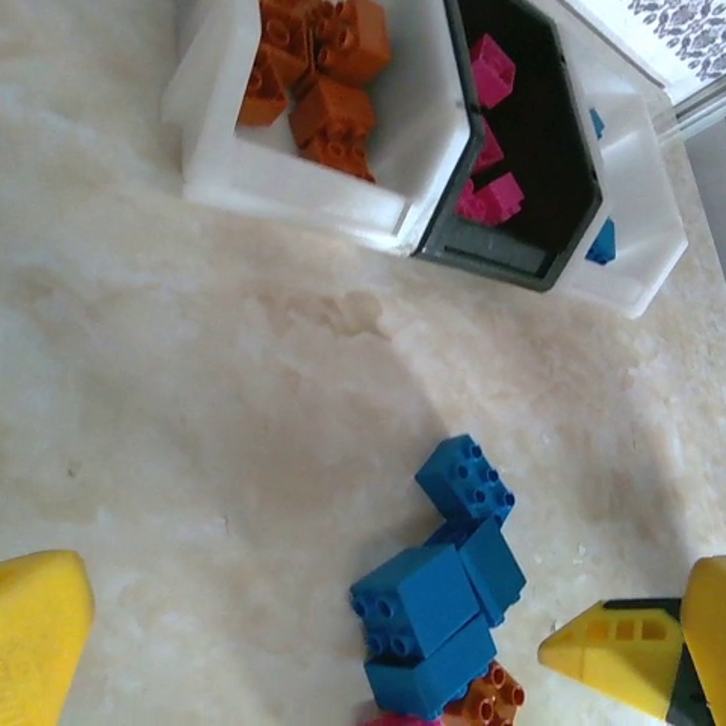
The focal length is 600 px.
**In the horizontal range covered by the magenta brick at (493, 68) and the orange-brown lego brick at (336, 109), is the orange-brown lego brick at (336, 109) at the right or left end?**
left

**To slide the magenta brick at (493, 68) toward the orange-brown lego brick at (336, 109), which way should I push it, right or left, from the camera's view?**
left

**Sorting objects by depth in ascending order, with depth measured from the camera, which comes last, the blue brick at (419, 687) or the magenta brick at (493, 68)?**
the magenta brick

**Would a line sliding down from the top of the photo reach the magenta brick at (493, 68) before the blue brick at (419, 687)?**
yes

